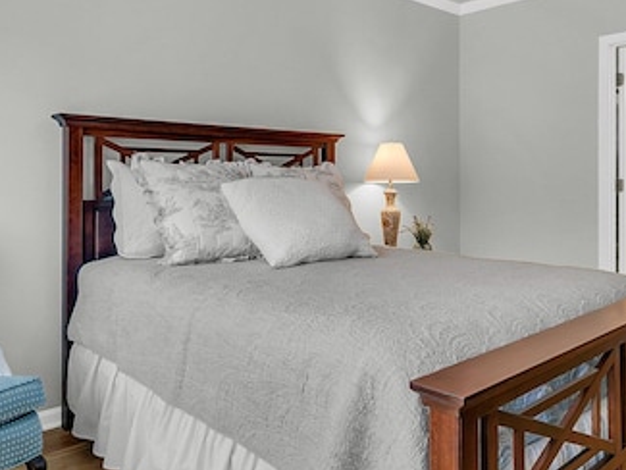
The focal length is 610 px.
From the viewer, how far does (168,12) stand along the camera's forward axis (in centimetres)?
305

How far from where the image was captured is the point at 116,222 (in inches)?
106

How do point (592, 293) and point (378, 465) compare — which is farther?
point (592, 293)

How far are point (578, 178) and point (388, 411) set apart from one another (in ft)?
10.8

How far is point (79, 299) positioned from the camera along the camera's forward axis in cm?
262

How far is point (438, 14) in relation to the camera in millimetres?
4446

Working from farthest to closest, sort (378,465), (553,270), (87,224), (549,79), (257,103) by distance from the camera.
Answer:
(549,79) > (257,103) > (87,224) > (553,270) > (378,465)

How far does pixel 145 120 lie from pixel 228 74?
1.91ft

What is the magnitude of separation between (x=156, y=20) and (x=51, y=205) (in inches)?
40.4

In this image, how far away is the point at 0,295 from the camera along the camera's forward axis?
268 cm

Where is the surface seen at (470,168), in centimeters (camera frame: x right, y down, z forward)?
(124, -52, 466)

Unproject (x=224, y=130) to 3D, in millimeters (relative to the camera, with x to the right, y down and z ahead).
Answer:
(-450, -547, 3173)

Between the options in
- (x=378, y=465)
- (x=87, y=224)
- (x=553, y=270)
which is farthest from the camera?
(x=87, y=224)

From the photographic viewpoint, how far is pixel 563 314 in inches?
66.9

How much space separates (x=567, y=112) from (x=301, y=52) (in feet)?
6.18

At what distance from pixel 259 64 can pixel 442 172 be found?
1.81 m

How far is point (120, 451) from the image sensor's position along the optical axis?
2.27 m

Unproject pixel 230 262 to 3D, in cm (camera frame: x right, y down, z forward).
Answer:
(-32, 10, 243)

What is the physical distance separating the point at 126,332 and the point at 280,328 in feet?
2.83

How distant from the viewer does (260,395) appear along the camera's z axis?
5.20 feet

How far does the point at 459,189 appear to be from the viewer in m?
4.74

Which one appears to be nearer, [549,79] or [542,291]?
[542,291]

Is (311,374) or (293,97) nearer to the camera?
(311,374)
